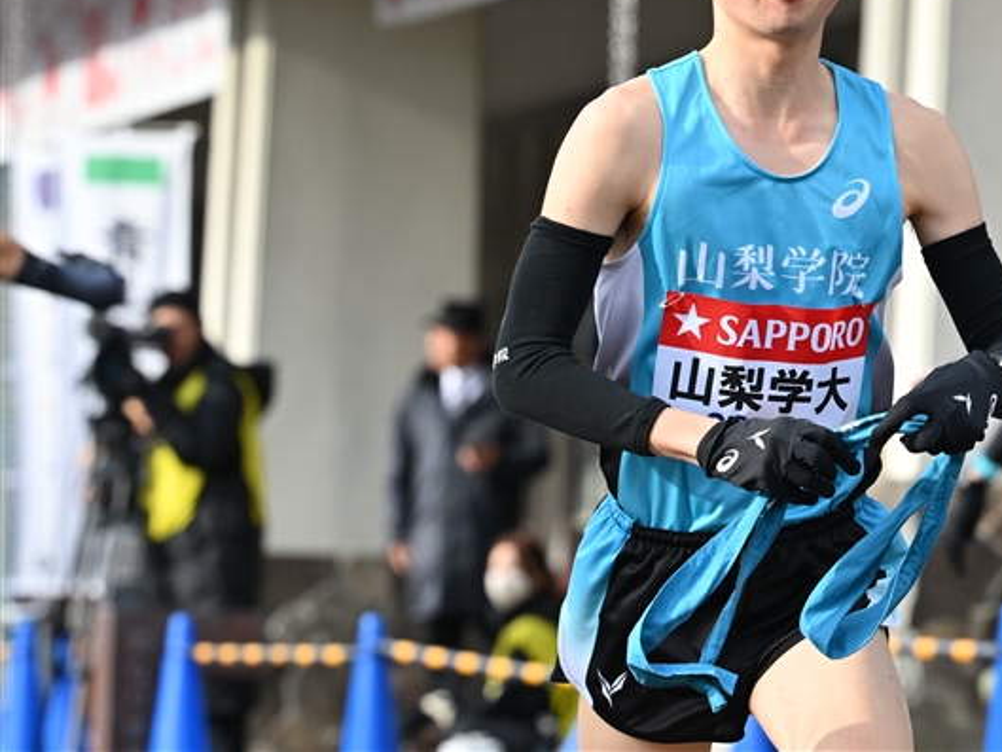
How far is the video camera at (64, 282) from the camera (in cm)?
1306.2
